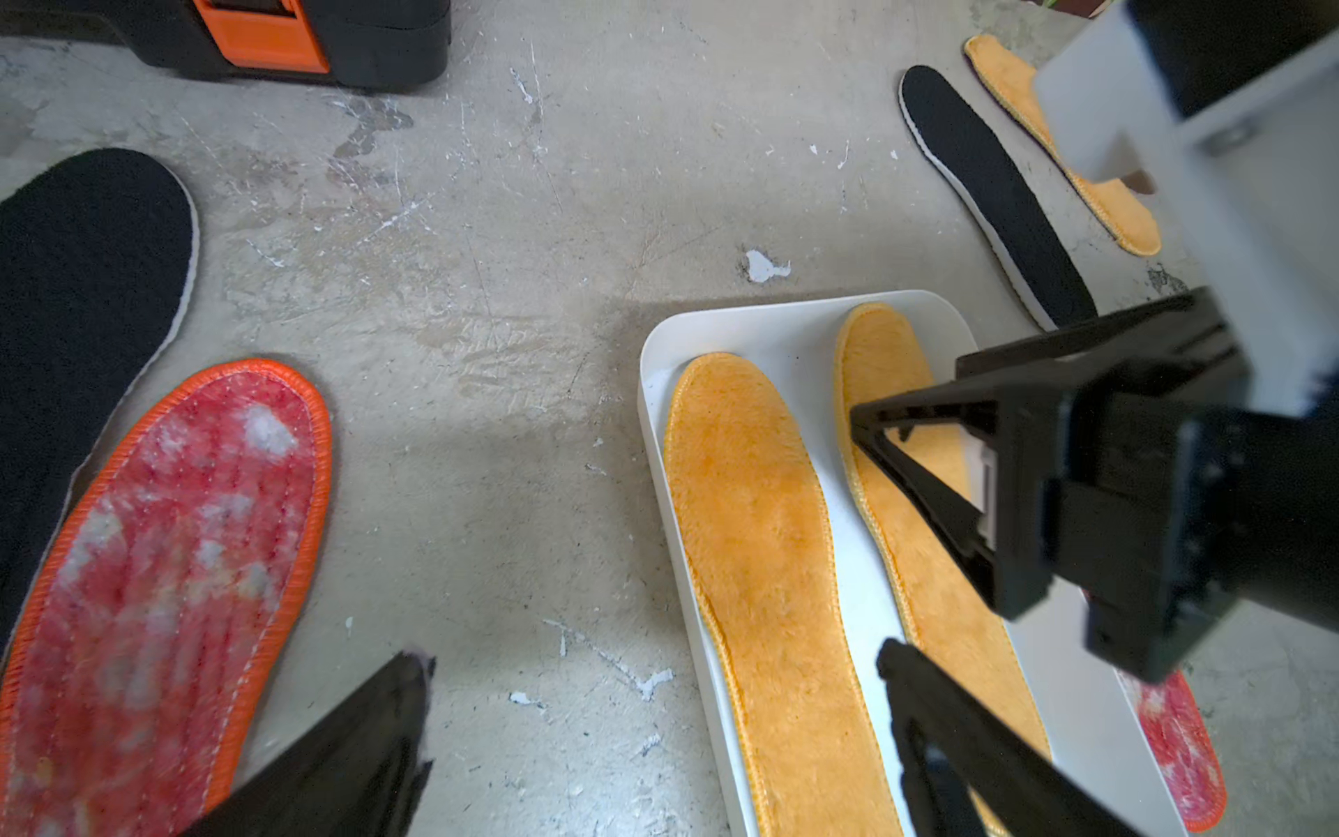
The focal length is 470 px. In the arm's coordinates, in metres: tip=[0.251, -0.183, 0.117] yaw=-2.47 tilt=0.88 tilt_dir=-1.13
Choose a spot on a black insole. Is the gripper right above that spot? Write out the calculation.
Black insole: at (959, 137)
Spot straight below the gripper: (593, 644)
Gap right in the image ≈ 0.269 m
Gap up in the image ≈ 0.335 m
Image right, in the arm's axes = (cos(yaw), sin(yaw)) = (cos(-2.47), sin(-2.47)) = (-0.783, -0.622)
Image up, in the arm's axes = (-sin(yaw), cos(yaw)) = (0.622, -0.783)
Move = gap right · image right + gap up · image up = 0.269 · (-0.783, -0.622) + 0.335 · (0.622, -0.783) = (-0.002, -0.430) m
New position = tip + move = (0.251, -0.183) + (-0.002, -0.430) = (0.249, -0.613) m
Length of the move = √((-0.002)² + (-0.430)²) = 0.430 m
Lined up (within 0.02 m)? 0.430 ≥ 0.02, so no
